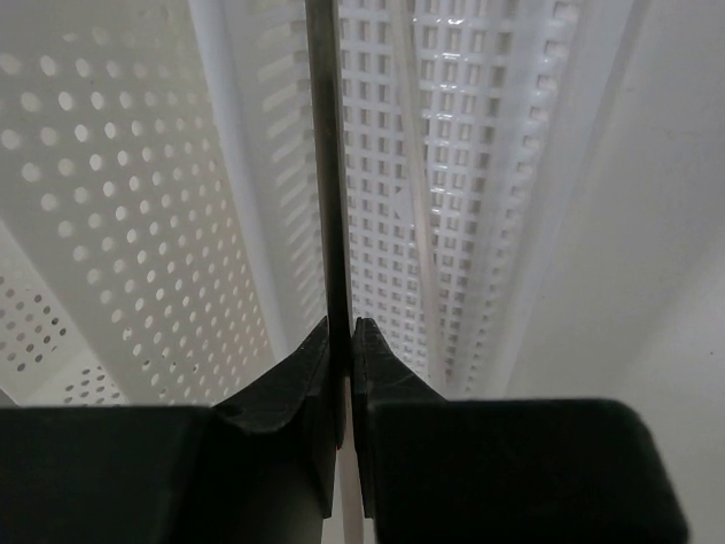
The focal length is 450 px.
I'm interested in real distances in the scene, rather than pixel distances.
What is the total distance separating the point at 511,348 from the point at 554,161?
9.6 centimetres

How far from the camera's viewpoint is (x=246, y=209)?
16.5 cm

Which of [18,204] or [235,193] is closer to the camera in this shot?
[18,204]

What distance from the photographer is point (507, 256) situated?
17.8 centimetres

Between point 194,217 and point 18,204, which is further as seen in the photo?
point 194,217

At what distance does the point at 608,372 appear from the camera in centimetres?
19.9

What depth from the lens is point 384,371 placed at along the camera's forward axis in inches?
3.72

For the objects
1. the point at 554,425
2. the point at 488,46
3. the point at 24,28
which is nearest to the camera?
the point at 554,425

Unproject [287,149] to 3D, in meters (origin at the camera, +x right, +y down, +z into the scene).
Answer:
(-0.029, -0.046, 0.171)

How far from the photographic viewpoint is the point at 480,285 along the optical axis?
7.54 inches

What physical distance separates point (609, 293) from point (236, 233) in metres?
0.160

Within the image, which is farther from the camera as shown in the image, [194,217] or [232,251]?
[232,251]

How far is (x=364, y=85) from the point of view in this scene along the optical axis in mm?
155

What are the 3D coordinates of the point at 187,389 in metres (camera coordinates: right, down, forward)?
(-0.079, 0.053, 0.201)

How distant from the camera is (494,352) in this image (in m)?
0.215

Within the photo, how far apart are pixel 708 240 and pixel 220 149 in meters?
0.181

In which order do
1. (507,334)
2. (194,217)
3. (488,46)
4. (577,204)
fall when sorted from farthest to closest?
(507,334), (194,217), (577,204), (488,46)

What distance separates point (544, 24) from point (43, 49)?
0.134 meters

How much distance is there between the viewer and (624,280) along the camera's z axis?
0.167 meters

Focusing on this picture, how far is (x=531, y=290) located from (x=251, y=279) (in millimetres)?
133

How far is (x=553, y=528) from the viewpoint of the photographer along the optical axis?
0.028 m

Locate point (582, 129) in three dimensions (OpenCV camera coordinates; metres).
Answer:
(0.069, -0.045, 0.139)

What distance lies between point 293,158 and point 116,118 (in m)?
0.062
